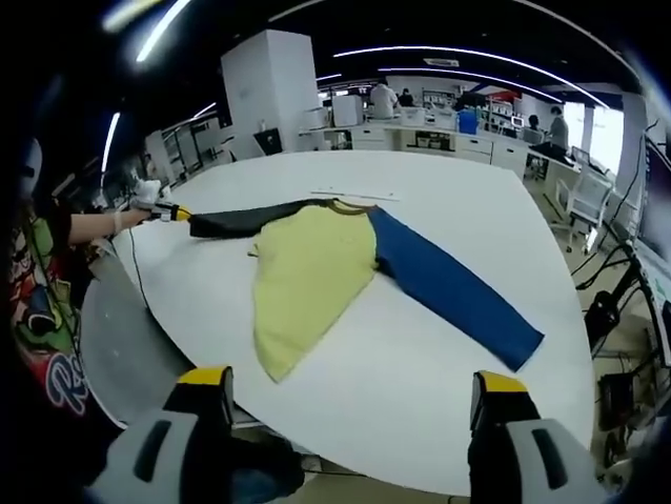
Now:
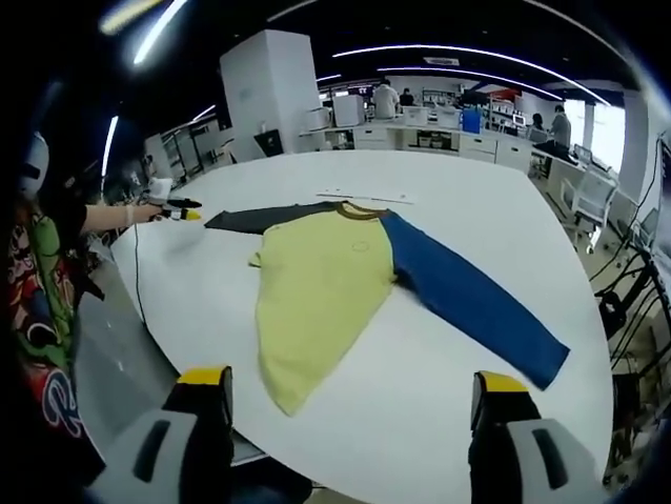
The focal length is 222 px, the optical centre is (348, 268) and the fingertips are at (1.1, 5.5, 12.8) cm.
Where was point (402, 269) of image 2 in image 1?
[384, 259]
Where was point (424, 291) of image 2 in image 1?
[404, 279]
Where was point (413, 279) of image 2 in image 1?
[394, 267]
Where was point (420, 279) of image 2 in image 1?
[400, 268]
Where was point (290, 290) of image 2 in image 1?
[283, 276]
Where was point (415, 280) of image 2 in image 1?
[396, 268]
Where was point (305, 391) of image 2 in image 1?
[293, 361]
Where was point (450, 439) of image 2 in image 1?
[436, 418]
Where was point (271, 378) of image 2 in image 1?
[264, 349]
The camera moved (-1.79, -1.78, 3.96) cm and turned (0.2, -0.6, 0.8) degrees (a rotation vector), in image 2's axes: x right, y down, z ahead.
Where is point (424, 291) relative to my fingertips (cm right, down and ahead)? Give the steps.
Same point in image 1: (404, 279)
Lens distortion: too large to triangulate
Depth by eye ≈ 30.5 cm
Right of the camera ≈ 10.9 cm
Down from the camera ≈ 3.3 cm
From the fingertips = (right, down, depth) − fingertips = (10.9, 3.3, 30.5) − (1.1, 5.5, 12.8) = (9.8, -2.2, 17.7) cm
Between the fingers? no
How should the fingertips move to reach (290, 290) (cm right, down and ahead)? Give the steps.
Same point in image 1: (283, 276)
Lens distortion: too large to triangulate
Depth by eye ≈ 33.1 cm
Right of the camera ≈ -8.8 cm
Down from the camera ≈ 3.4 cm
From the fingertips = (right, down, depth) − fingertips = (-8.8, 3.4, 33.1) − (1.1, 5.5, 12.8) = (-9.9, -2.1, 20.3) cm
Between the fingers? no
